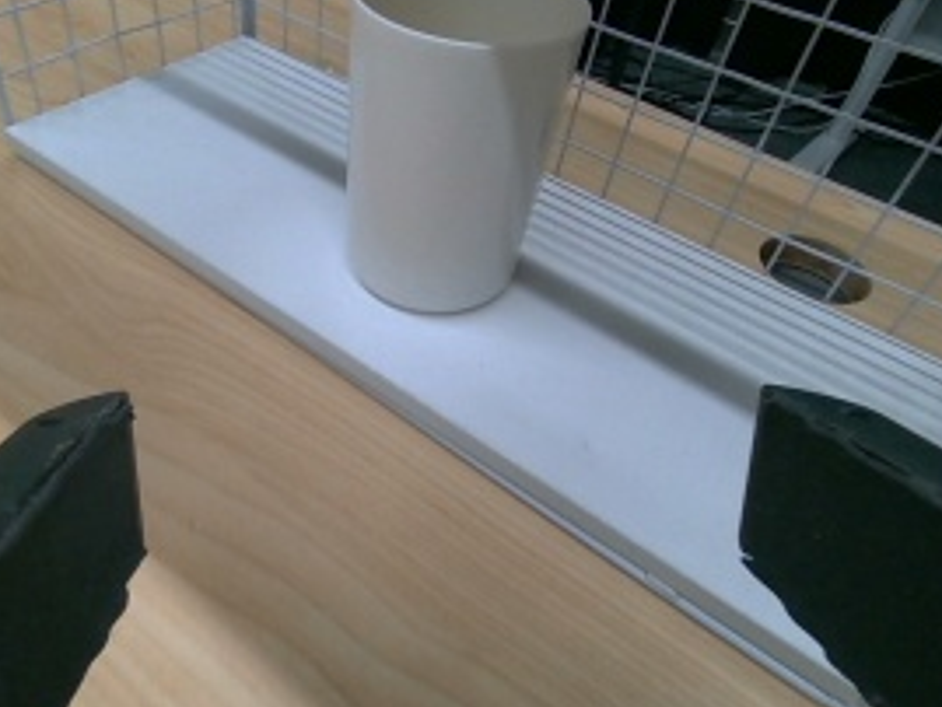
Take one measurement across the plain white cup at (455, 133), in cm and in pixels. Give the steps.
True size ≈ 6.3 cm
Opposite edges: (352, 131), (551, 135)
Apparent size = √((551 - 352)² + (135 - 131)²) = 199 px
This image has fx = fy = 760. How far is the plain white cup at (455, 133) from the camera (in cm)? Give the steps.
Depth = focal length · true size / apparent size = 760 · 6.3 / 199 = 24.1 cm
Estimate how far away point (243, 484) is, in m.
0.24
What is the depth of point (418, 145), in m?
0.23
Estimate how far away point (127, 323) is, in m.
0.29
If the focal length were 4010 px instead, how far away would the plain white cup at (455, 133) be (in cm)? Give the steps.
Depth = focal length · true size / apparent size = 4010 · 6.3 / 199 = 126.9 cm
